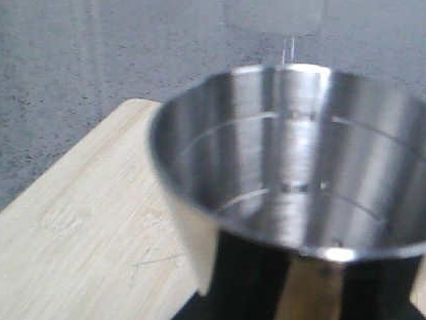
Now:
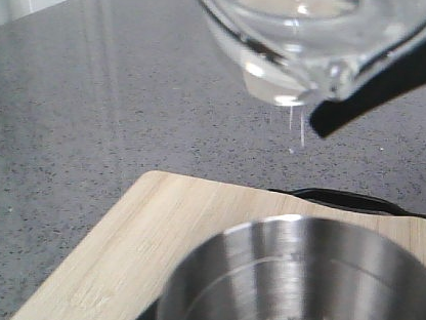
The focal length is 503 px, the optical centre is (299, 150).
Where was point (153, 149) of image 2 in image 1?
[136, 83]
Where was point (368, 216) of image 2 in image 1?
hidden
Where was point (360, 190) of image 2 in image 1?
hidden
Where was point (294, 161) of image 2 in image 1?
hidden
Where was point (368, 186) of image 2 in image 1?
hidden
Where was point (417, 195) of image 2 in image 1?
hidden
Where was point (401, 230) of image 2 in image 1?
hidden
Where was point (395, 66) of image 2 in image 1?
moved
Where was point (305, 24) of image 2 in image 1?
out of view
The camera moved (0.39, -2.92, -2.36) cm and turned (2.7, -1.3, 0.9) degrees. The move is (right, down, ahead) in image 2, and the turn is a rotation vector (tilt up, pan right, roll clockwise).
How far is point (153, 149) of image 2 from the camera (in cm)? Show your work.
In image 1: (136, 83)
Lens distortion: small
With the camera's turn undone = (136, 83) rotated by (-2.7, 1.3, -0.9) degrees = (148, 110)
Parallax in y = 110 − 149 = -39 px
Pixels from centre = 110 − 150 = -40 px
Depth = (focal length × move down − pixels from centre × move ahead) / parallax = (503 × (-2.92) − (-40) × (-2.36)) / (-39) = (-1468.76 − 94.4) / (-39) = -1563.16 / (-39) = 40.1 cm
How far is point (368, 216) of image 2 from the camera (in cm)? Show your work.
In image 1: hidden, so can't triangulate
Depth ≈ 31.6 cm
